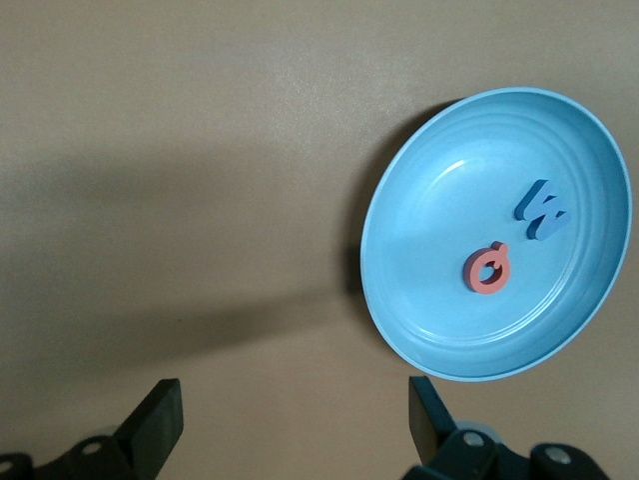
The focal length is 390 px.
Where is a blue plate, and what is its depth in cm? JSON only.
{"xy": [420, 300], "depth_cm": 27.4}
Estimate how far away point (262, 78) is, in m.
0.223
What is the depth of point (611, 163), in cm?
25.8
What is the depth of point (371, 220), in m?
0.234
